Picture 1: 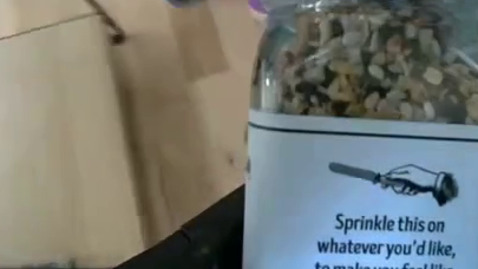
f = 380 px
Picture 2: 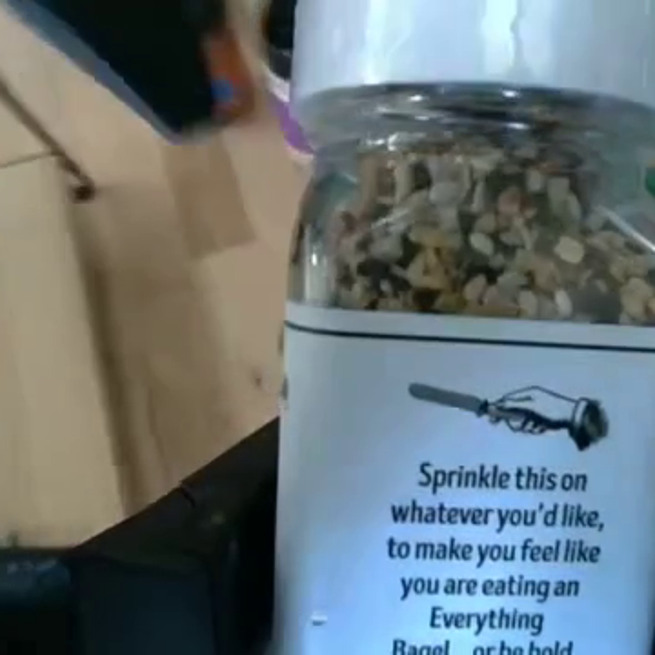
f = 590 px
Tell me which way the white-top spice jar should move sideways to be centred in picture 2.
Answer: Left
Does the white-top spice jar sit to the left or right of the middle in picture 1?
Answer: Right
